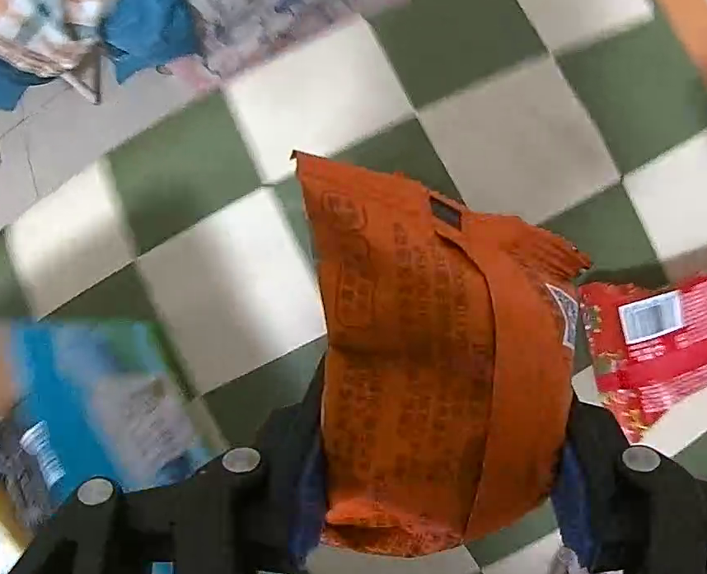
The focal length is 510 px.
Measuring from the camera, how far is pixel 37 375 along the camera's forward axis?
0.14m

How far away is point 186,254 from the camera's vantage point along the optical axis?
236 millimetres

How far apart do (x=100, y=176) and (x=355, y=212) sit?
0.684 feet

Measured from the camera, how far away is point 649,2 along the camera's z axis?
216 mm

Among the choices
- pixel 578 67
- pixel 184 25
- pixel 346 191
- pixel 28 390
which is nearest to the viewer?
pixel 346 191

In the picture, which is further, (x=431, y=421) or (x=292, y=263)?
(x=292, y=263)

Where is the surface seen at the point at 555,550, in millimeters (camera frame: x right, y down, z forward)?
(99, 143, 226)

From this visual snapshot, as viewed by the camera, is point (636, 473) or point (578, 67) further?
point (578, 67)

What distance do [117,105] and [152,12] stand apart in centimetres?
45.3

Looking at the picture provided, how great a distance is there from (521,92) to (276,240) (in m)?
0.14

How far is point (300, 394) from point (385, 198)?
0.527 feet

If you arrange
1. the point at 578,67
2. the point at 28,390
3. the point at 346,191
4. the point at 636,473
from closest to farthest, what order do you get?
the point at 636,473 < the point at 346,191 < the point at 28,390 < the point at 578,67

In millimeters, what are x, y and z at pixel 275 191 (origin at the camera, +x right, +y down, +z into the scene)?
(-37, -44, 232)

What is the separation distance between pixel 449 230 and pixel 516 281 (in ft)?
0.05

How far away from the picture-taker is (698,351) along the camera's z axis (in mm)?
193

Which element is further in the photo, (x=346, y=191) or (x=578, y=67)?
(x=578, y=67)

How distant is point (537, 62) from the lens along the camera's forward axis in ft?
0.73

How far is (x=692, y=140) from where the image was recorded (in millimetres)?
216

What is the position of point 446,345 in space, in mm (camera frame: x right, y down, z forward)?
(16, 10, 86)

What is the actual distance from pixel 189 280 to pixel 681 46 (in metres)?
0.29

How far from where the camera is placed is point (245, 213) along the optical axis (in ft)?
0.77

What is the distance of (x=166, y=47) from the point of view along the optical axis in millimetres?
678

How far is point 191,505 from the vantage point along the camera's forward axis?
0.229 ft
